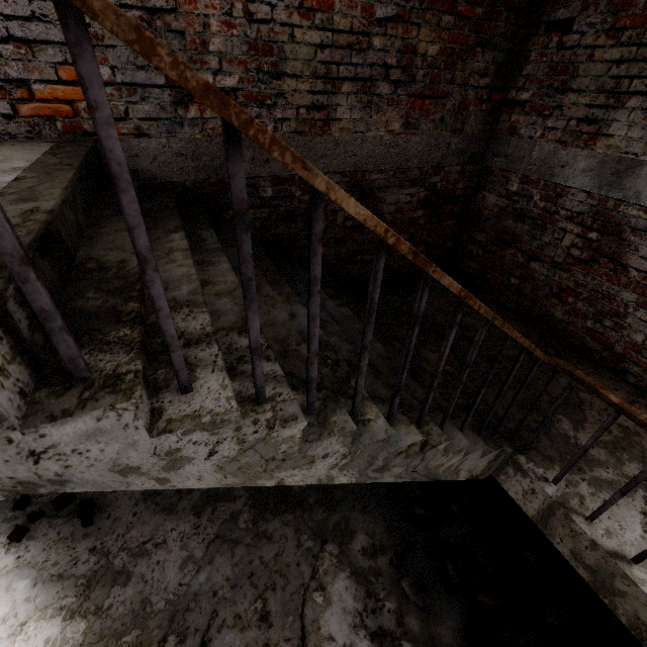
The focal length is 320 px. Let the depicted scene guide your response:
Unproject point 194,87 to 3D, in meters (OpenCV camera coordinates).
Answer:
(-0.21, -0.39, 0.53)

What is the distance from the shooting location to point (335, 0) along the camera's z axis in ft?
7.79

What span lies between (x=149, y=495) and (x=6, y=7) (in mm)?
4200

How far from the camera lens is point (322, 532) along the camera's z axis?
3.48 metres

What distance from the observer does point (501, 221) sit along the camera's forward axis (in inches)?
146

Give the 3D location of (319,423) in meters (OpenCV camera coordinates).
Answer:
(-0.01, 0.37, 1.20)

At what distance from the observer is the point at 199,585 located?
3.07 m

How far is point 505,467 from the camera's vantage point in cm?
238

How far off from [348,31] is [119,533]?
5.12 metres

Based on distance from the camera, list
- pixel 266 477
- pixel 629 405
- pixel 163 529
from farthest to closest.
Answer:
1. pixel 163 529
2. pixel 629 405
3. pixel 266 477

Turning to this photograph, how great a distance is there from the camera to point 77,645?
2721 millimetres

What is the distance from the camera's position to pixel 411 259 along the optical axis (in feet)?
3.12

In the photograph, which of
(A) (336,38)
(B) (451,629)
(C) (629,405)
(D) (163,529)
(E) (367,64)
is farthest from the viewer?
(D) (163,529)

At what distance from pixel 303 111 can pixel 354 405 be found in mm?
2532

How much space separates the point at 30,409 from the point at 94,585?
3.62 metres

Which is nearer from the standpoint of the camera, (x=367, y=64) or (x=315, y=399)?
(x=315, y=399)

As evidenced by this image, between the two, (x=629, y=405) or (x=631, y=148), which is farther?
(x=631, y=148)

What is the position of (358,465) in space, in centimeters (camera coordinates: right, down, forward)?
(15, 60, 137)

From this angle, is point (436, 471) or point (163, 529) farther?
point (163, 529)

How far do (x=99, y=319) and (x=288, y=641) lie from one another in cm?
334

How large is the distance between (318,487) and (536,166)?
4.21m

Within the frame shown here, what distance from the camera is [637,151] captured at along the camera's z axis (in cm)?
254

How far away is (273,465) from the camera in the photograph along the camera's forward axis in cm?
109
